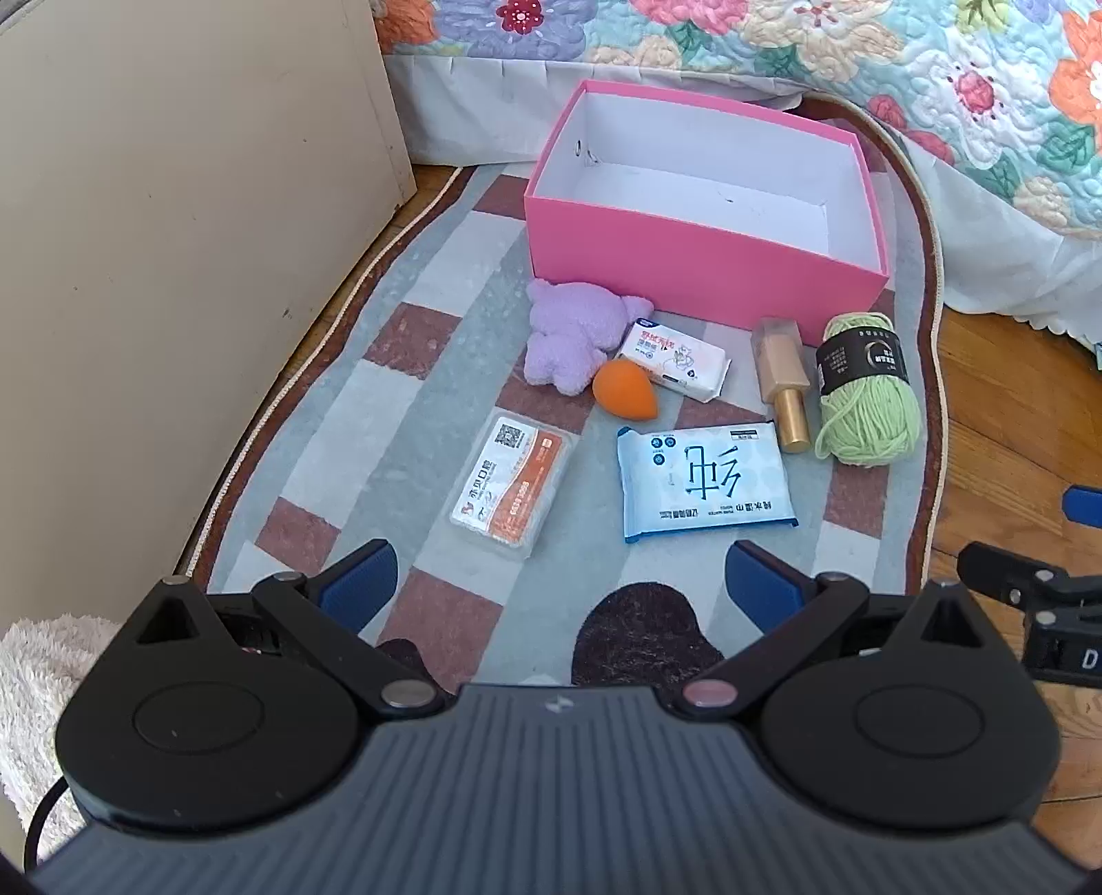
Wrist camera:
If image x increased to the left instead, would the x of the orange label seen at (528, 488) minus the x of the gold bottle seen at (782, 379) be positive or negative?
positive

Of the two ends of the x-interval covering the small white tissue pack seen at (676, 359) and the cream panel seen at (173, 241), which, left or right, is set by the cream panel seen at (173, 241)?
left

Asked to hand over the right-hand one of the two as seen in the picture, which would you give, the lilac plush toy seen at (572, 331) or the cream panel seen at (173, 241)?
the lilac plush toy

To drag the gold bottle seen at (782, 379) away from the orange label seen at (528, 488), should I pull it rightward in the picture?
yes

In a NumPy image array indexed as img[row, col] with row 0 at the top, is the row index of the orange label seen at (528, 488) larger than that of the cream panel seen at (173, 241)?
yes

